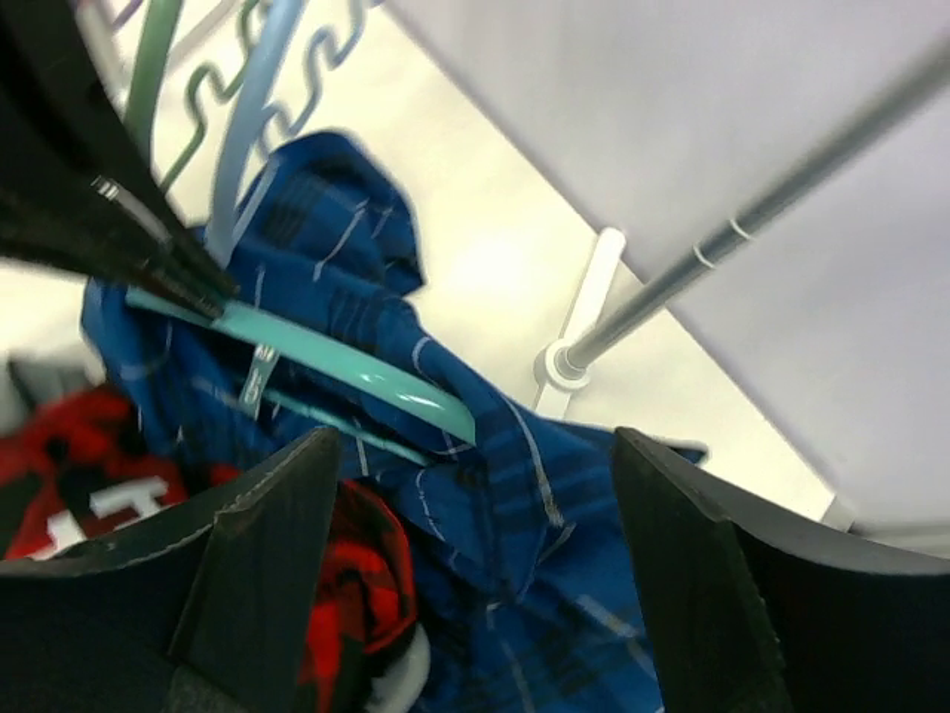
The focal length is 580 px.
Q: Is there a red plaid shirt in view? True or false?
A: true
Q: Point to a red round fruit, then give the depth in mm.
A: red round fruit not visible
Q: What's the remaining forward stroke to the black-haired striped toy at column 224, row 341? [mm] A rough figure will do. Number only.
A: can't see any black-haired striped toy
